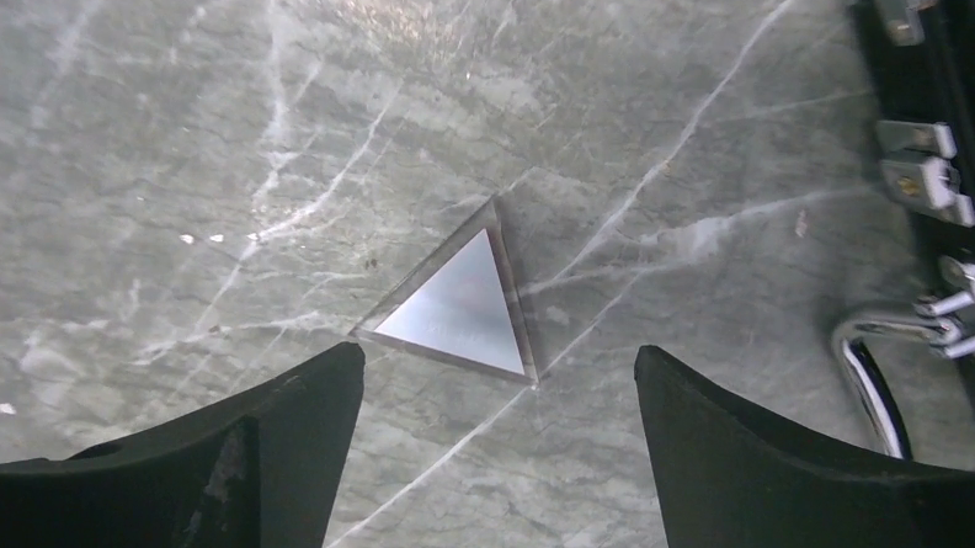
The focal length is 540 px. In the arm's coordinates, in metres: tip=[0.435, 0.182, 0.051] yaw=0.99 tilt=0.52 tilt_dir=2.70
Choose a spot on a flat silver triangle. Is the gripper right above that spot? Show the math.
Flat silver triangle: pixel (459, 306)
Going straight down, the gripper lands at: (510, 301)
Error right in the picture ≈ -0.018 m
Error up in the picture ≈ -0.002 m
Picture right, in the arm's axes = (cos(yaw), sin(yaw)) = (cos(0.99), sin(0.99)) = (0.549, 0.836)
Picture up, in the arm's axes = (-sin(yaw), cos(yaw)) = (-0.836, 0.549)
Move = error right · picture right + error up · picture up = -0.018 · (0.549, 0.836) + (-0.002) · (-0.836, 0.549) = (-0.008, -0.016) m
New position = tip + move = (0.435, 0.182) + (-0.008, -0.016) = (0.427, 0.166) m
Distance to move = √((-0.008)² + (-0.016)²) = 0.018 m
Lined up (within 0.02 m)? 0.018 < 0.02, so yes
